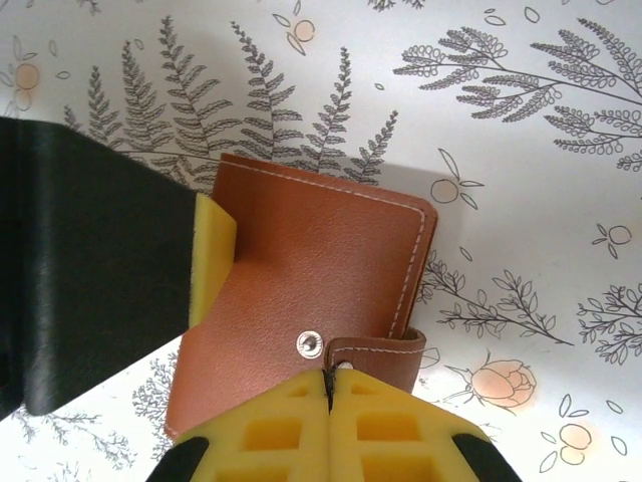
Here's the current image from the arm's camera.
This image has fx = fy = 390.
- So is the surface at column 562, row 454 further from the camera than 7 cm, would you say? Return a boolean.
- True
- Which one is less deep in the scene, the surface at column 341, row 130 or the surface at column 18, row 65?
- Should be the surface at column 341, row 130.
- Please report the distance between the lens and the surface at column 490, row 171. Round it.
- It's roughly 12 cm from the lens.
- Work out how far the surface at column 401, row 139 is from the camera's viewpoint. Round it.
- 13 cm from the camera.
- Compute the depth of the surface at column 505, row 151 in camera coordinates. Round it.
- The surface at column 505, row 151 sits about 12 cm away.
